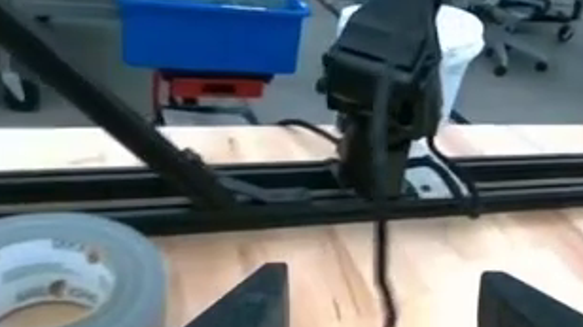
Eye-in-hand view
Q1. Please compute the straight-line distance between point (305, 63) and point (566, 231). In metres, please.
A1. 2.32 m

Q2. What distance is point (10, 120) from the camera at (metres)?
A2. 2.15 m

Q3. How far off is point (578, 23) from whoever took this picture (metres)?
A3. 4.30 m

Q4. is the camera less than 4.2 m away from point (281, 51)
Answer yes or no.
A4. yes

